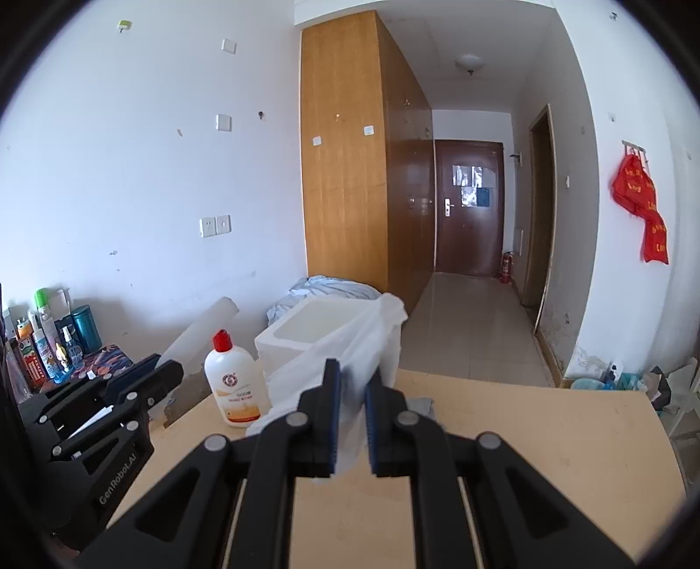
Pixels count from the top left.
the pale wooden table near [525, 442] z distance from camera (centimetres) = 30
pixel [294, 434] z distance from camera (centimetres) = 7
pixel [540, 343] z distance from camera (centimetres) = 176
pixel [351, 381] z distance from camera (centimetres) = 10
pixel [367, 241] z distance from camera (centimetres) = 162
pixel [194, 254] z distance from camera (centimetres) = 101
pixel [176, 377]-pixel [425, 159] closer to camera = pixel [176, 377]
